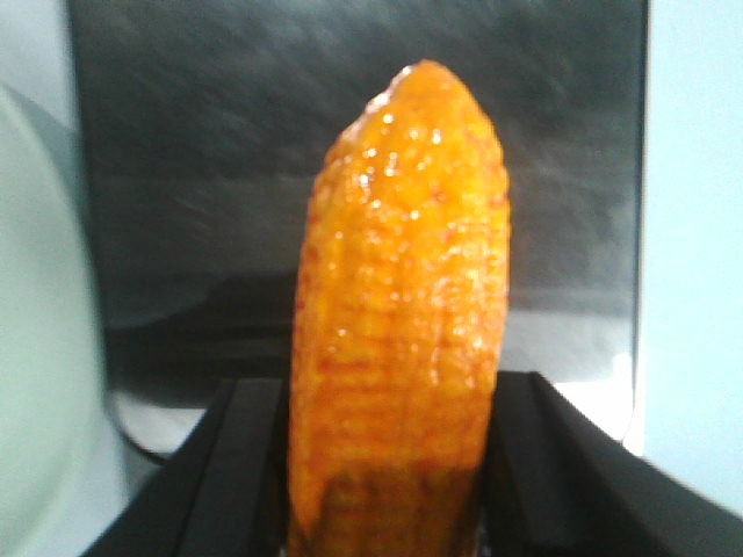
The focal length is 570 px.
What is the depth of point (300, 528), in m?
0.096
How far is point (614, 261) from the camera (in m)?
0.137
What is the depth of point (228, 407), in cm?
10.1
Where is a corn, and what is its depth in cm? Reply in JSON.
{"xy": [403, 284], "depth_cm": 8.9}
